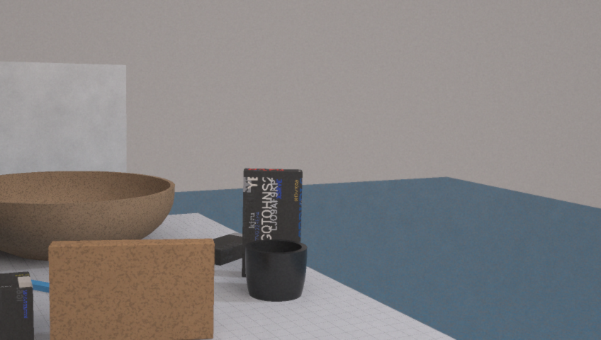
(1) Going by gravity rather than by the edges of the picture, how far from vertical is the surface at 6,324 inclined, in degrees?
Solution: 0°
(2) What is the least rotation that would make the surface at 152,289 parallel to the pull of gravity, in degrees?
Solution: 0°
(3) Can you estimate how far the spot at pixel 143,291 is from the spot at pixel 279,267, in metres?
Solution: 0.113m
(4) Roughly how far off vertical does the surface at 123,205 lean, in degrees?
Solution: 2°
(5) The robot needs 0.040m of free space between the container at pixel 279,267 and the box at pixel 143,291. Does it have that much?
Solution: yes
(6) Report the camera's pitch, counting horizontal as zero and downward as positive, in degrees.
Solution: 7°
